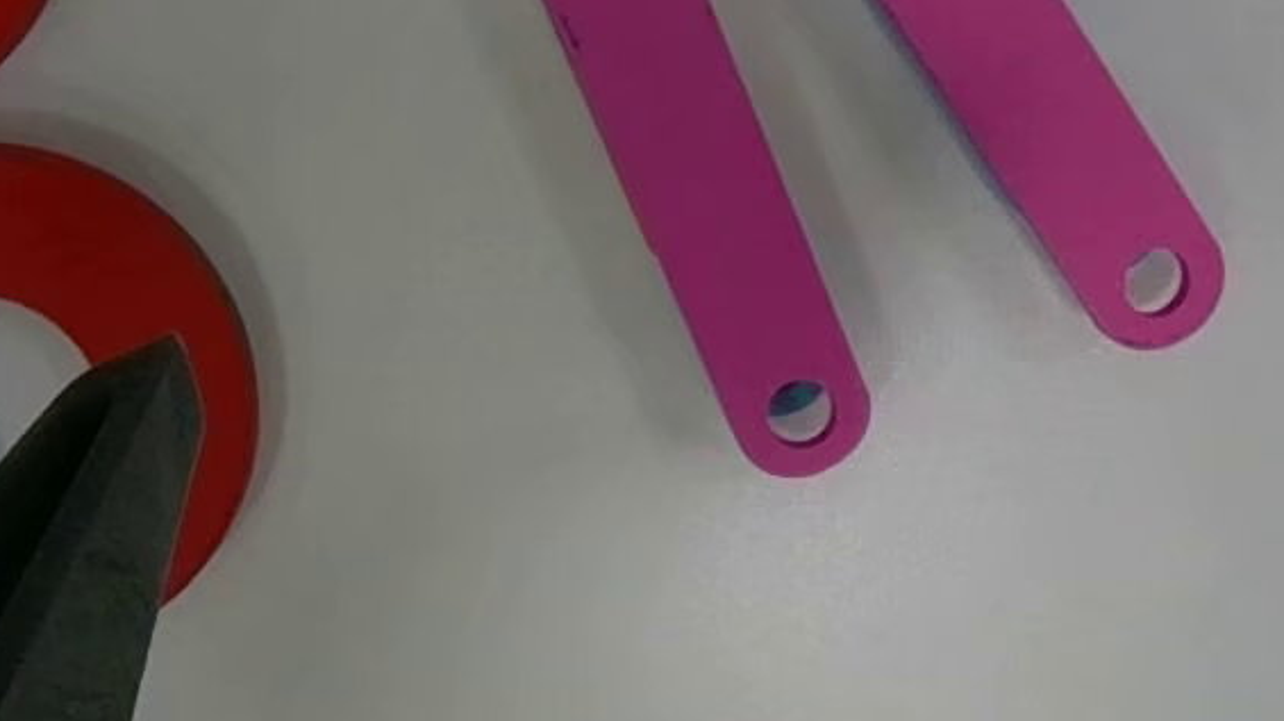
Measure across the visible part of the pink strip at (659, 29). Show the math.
Physical size: about 2.0 cm
Edges: (573, 66), (709, 9)
Apparent size = sqrt((709 - 573)^2 + (66 - 9)^2) = 147 px
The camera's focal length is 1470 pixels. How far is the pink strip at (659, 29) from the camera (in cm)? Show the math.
Depth = focal length * physical size / apparent size = 1470 * 2.0 / 147 = 20.0 cm
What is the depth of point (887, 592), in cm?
22.4
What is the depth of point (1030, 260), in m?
0.214
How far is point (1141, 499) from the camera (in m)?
0.224
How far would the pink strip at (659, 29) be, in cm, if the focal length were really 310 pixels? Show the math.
Depth = focal length * physical size / apparent size = 310 * 2.0 / 147 = 4.2 cm
